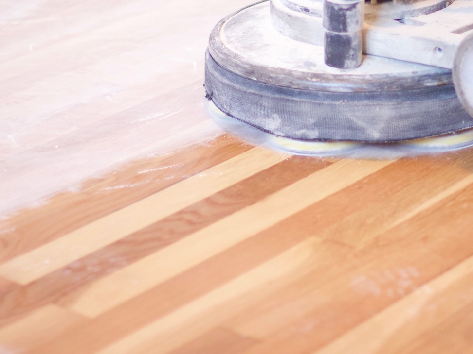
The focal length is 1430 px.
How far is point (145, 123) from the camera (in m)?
2.369
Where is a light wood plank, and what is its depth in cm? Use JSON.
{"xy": [219, 238], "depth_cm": 199.7}
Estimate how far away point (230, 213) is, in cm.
205.6
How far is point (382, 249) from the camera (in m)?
1.952
